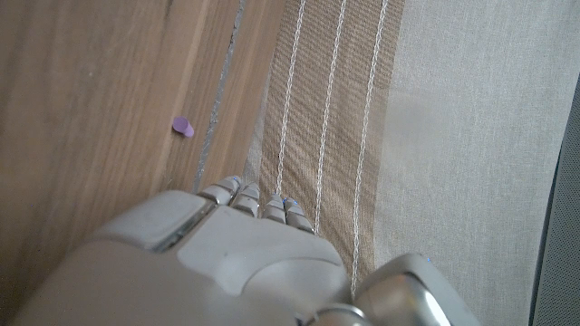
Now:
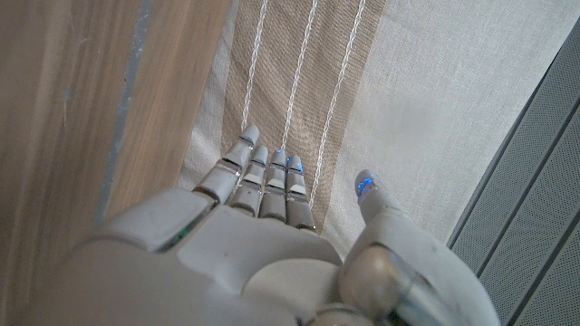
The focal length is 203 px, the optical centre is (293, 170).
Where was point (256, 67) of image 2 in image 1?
[285, 151]
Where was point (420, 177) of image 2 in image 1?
[471, 231]
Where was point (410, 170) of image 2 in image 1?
[457, 224]
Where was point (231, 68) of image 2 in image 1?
[263, 156]
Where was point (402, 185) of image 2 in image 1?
[452, 242]
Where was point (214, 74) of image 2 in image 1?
[249, 164]
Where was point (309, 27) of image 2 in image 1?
[326, 111]
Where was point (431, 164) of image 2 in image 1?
[479, 215]
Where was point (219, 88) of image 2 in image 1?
[254, 173]
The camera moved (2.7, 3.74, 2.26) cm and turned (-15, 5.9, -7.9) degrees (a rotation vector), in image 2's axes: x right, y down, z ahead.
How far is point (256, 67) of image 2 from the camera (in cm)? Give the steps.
In image 1: (285, 151)
Lens distortion: small, but non-square pixels can throw off triangulation
Depth by eye ≈ 48.0 cm
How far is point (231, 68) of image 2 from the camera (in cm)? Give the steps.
In image 1: (263, 156)
Lens distortion: small, but non-square pixels can throw off triangulation
Depth by eye ≈ 47.2 cm
